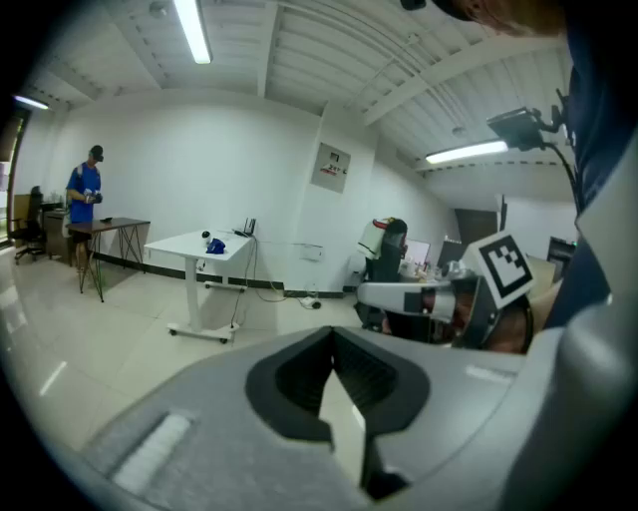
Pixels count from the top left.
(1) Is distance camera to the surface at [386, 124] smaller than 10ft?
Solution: Yes.
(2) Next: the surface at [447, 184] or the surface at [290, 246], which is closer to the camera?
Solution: surface at [290, 246]
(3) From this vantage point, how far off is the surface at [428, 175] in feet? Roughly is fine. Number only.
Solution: 9
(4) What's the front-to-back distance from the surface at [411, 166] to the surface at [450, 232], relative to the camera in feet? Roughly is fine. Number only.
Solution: 3
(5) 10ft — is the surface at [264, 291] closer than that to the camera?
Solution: Yes.
